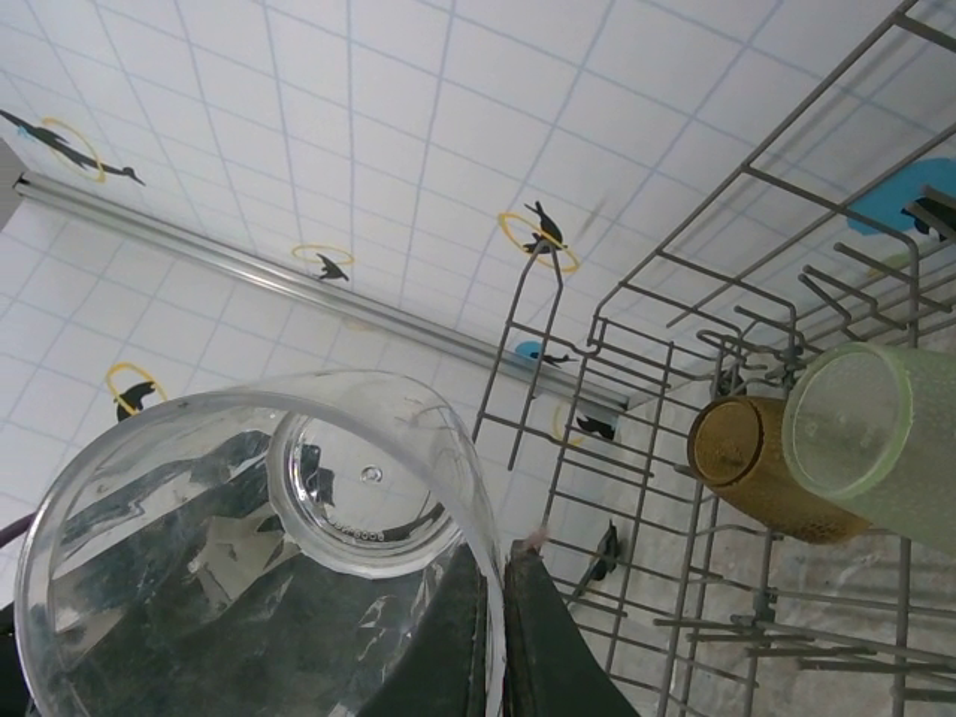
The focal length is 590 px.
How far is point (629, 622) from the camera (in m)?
0.623
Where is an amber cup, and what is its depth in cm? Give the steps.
Pixel: (747, 456)
Edges: (711, 402), (810, 542)
Span in the image = √((810 − 711)² + (542 − 402)²) = 171 px
True span ≈ 8.9 cm
Distance from the camera = focal length × true span / span in the image = 590 × 8.9 / 171 = 30.7 cm
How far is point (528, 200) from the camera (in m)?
0.551
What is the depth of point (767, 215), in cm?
46.6
